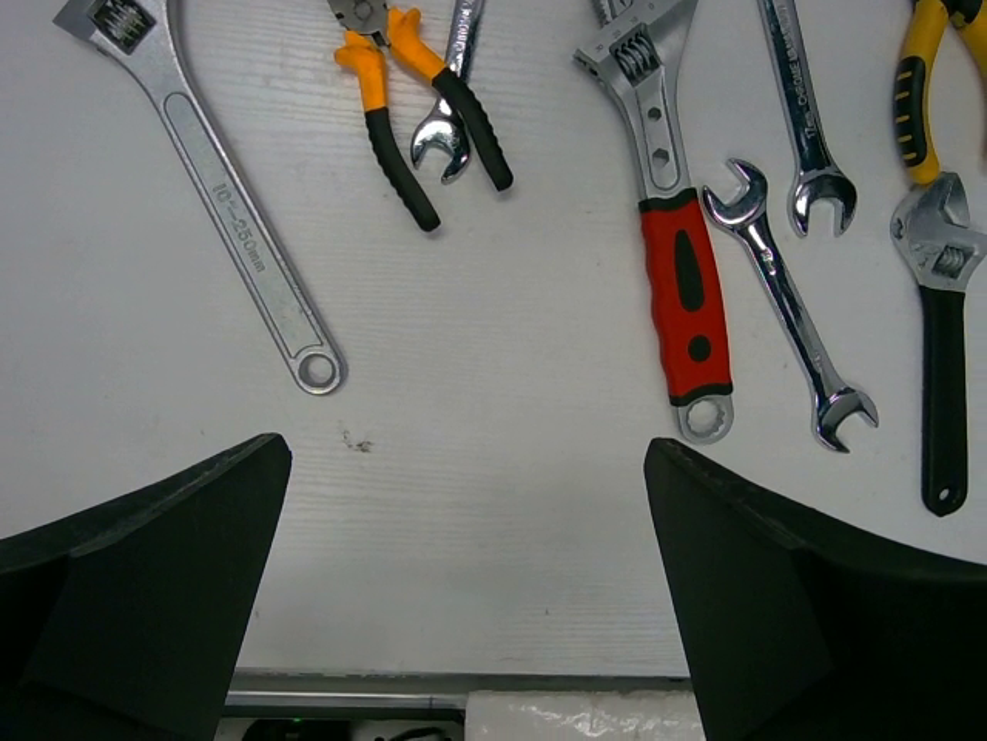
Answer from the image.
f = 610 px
The fingertips would draw even with the red-handled adjustable wrench located at (636, 54) after a forward move of 8.4 inches.
The side offset from the fingertips to the red-handled adjustable wrench located at (636, 54) works out to 2.9 inches to the right.
Centering the tool tip on the silver adjustable wrench located at (131, 31) calls for a sideways translation of 6.1 inches to the left.
In the gripper's forward direction, the gap from the tips to the silver adjustable wrench located at (131, 31) measures 8.2 inches.
